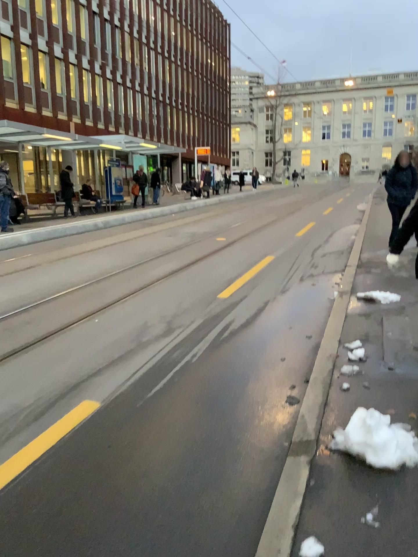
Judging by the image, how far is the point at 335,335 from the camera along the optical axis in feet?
13.8

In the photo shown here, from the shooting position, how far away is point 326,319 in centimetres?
478

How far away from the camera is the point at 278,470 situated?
240 centimetres

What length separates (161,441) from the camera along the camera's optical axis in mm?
2729

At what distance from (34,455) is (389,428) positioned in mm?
1947

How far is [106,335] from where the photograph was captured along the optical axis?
474 centimetres

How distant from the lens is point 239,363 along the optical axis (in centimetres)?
383

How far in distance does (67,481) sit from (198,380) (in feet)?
4.38

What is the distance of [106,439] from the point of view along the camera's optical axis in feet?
9.07

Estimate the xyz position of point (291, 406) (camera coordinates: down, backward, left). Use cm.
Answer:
(88, -304, -55)

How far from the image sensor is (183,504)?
2195mm

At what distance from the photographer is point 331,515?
6.47 ft

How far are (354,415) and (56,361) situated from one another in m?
2.61

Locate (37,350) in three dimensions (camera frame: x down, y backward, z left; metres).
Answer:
(0.73, -4.33, 1.60)

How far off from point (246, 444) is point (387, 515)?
90 centimetres

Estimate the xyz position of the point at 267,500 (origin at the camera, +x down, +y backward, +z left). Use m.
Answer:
(1.08, -2.19, -0.28)

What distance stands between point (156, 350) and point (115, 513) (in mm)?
2118
